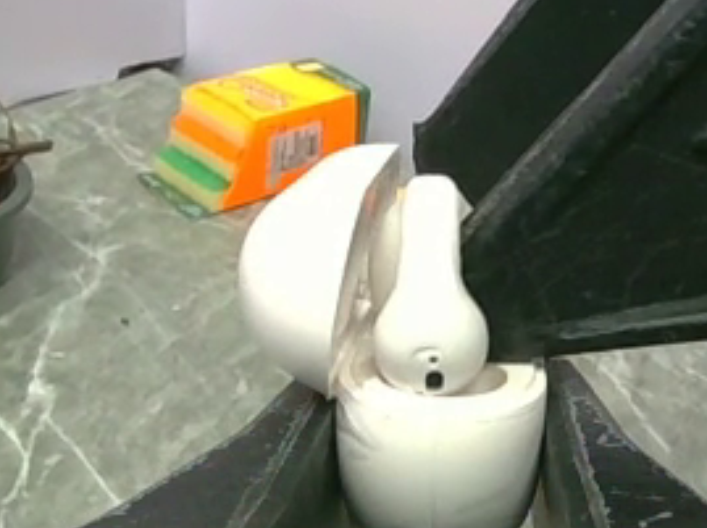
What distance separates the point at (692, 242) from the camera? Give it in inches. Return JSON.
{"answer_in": 4.3}
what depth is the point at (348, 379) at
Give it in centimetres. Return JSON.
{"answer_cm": 11.4}
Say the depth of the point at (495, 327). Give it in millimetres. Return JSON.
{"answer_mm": 116}
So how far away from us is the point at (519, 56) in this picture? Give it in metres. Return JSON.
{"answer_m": 0.153}
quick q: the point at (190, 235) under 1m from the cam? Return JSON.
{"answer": true}
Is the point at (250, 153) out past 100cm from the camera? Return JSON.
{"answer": false}
